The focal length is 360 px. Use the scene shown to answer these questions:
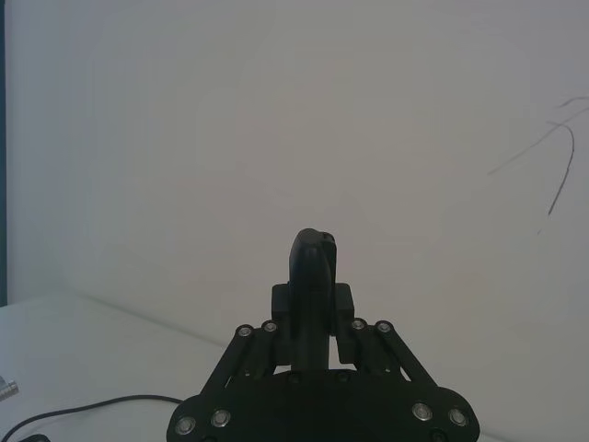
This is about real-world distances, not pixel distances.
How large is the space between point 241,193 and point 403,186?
25.1cm

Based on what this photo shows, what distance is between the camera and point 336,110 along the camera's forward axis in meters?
0.498

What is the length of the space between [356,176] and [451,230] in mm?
143

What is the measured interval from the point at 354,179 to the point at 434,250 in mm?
144

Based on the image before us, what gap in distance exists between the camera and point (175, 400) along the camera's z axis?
0.478 m

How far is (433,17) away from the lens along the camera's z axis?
1.411ft

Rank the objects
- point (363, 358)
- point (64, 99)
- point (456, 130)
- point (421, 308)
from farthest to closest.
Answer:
point (64, 99)
point (421, 308)
point (456, 130)
point (363, 358)

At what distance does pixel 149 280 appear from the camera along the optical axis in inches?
27.68

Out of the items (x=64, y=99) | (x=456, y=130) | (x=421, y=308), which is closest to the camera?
(x=456, y=130)

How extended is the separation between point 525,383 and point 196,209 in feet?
1.792

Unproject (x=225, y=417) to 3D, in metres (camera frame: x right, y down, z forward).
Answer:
(-0.018, 0.054, 0.098)

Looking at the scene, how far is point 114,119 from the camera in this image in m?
0.664

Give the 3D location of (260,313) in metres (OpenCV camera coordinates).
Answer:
(-0.054, 0.155, 0.611)

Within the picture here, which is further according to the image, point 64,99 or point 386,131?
point 64,99

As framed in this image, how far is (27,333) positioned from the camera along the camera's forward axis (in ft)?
2.004

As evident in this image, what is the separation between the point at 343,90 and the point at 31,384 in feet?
1.930

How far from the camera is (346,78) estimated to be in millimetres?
484

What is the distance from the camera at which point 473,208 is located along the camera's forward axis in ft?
1.489

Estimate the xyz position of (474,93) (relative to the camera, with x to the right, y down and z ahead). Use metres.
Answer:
(0.216, -0.153, 0.429)

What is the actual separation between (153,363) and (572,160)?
0.626 m

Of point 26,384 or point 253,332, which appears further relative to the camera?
point 26,384

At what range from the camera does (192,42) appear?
569 millimetres

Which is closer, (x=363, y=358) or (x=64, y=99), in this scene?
(x=363, y=358)
